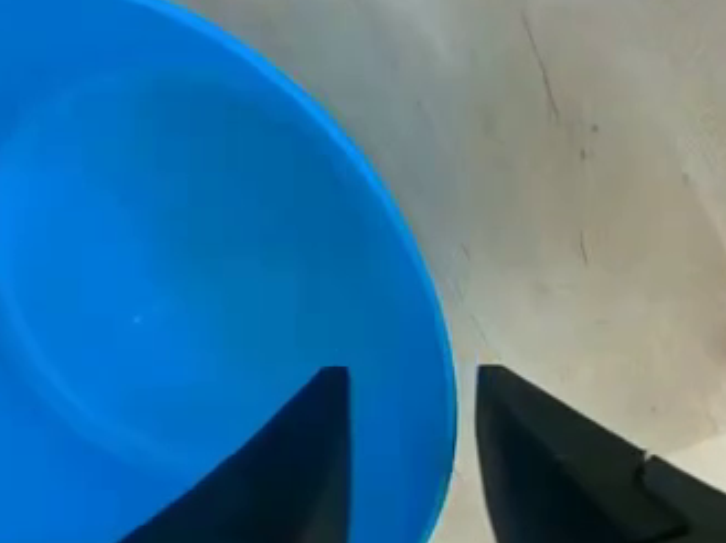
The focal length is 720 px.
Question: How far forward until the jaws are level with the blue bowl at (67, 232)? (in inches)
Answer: 1.9

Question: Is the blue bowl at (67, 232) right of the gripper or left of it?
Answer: left

